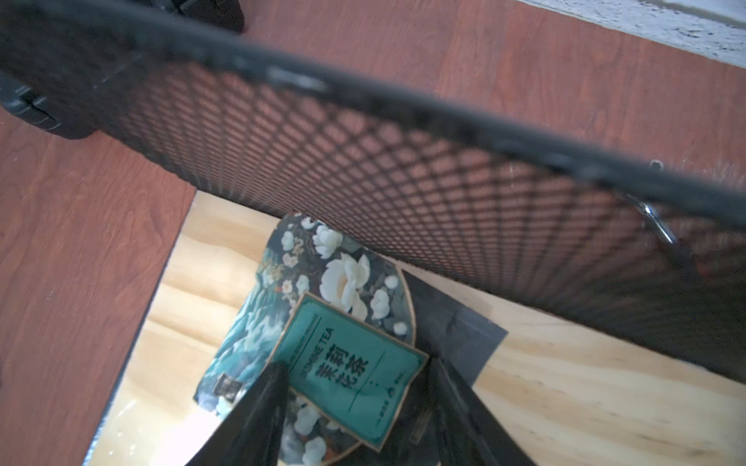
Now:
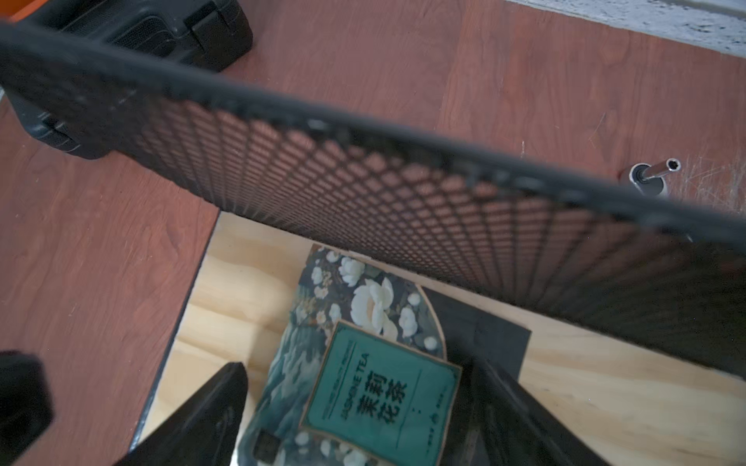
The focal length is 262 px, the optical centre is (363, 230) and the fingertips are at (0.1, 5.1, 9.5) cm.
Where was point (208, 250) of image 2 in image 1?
[183, 229]
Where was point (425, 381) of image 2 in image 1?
[387, 361]
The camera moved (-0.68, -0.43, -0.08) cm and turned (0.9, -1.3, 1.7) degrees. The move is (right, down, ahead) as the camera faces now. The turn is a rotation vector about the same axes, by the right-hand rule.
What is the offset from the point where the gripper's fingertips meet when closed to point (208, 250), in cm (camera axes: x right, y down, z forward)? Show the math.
In image 1: (183, 229)
Lens distortion: small
With the camera's turn undone = (183, 229) rotated by (-0.9, 1.3, -1.7) degrees = (192, 238)
Shift in x = 192 - 208 = -16 px
Pixels from centre = 192 - 363 = -171 px
Depth = (focal length * move right - pixels from centre * move ahead) / shift = (262 * (-0.68) - (-171) * (-0.08)) / (-16) = (-178.16 - 13.68) / (-16) = -191.84 / (-16) = 12.0 cm
Right of the camera = (x - centre x) * depth / focal length = (208 - 363) * 12.0 / 262 = -7.1 cm
Down from the camera = (y - centre y) * depth / focal length = (250 - 230) * 12.0 / 262 = 0.9 cm
Offset = (right, down, depth) - fingertips = (-7.1, 0.9, 12.0) - (0.1, 5.1, 9.5) = (-7.2, -4.2, 2.5) cm
If I closed now, would that point be between the fingertips? no
